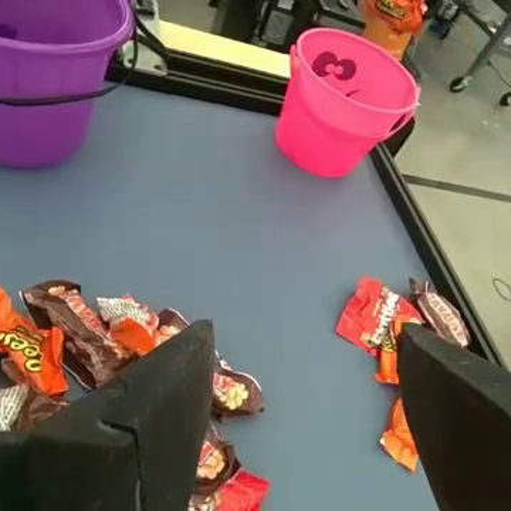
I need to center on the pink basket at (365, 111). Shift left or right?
Right.
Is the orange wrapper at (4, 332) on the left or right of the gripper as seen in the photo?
Left.
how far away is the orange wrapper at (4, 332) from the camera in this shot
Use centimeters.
About 26.8 cm.
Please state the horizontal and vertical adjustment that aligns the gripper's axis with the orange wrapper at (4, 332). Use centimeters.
16.5 cm left, then 7.9 cm down.
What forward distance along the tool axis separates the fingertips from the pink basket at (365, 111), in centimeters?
About 39.0 cm.
